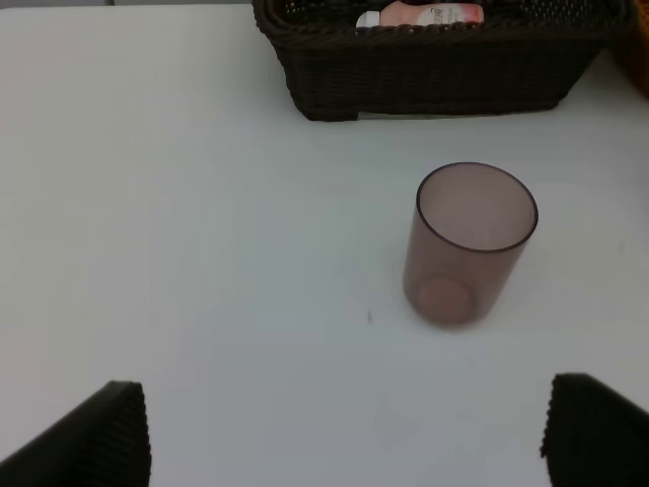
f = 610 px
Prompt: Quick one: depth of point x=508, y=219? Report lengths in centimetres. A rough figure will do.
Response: about 37cm

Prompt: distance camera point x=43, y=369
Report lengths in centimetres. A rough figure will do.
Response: about 38cm

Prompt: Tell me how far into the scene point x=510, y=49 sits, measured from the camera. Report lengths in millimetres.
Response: about 473mm

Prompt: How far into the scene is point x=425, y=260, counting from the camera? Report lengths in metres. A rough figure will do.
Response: about 0.36m

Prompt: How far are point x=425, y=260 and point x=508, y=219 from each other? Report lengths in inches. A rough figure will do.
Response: about 2in

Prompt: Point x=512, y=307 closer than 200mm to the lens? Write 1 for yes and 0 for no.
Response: 0

